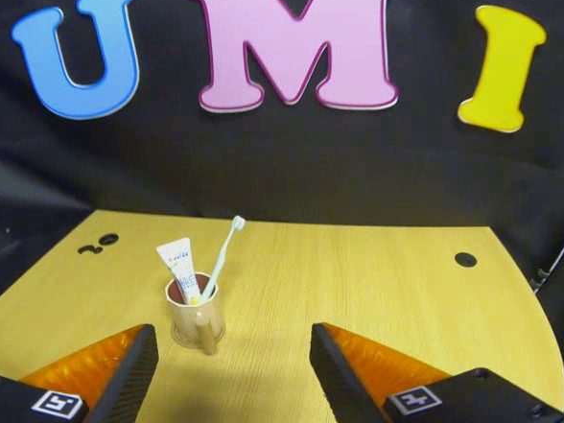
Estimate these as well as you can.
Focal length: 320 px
Could you estimate how far the spot at column 459, row 81 is from the camera? (Unit: centimetres) A rough figure will do.
around 47 cm
Q: distance between the spot at column 107, row 321 and the spot at column 79, row 126? (Unit: centimetres) A rough figure will do.
around 48 cm
depth of the spot at column 126, row 319
(Unit: centimetres) A rough figure will do.
around 49 cm
Estimate the camera's range to the spot at column 79, row 126. (Unit: centimetres) A rough figure will do.
around 56 cm
distance camera the spot at column 378, row 294
(Unit: centimetres) A rough figure will do.
around 56 cm
Farther one, the spot at column 107, row 321 or the spot at column 187, row 152?
the spot at column 187, row 152
In this picture, how far from the camera is the spot at column 377, row 37? (Unit: centimetres) A rough figure will do.
around 44 cm
